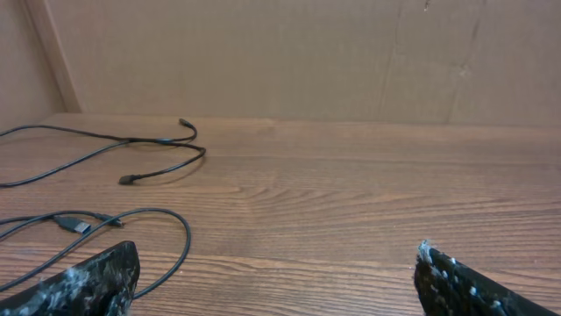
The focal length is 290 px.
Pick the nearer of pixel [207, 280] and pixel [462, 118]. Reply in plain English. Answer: Going with pixel [207, 280].
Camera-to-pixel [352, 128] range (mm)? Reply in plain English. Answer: 584 mm from the camera.
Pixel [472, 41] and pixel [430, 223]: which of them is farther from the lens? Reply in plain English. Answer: Probably pixel [472, 41].
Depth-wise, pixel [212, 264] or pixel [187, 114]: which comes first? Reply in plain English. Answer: Pretty sure it's pixel [212, 264].
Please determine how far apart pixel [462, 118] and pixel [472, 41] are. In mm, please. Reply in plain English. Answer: About 153 mm.
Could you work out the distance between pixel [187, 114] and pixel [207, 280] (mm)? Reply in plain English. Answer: That's roughly 445 mm.
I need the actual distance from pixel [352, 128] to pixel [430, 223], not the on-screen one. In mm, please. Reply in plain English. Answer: Looks like 279 mm.
